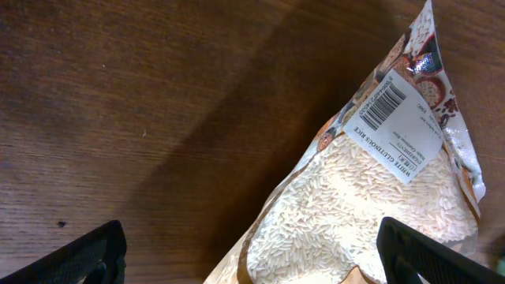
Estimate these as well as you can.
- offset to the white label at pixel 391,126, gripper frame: 7.2 cm to the right, 2.2 cm up, 5.1 cm forward
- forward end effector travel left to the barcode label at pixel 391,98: 5.3 cm
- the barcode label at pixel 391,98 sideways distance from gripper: 7.0 cm to the right
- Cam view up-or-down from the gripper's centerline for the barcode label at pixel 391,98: up
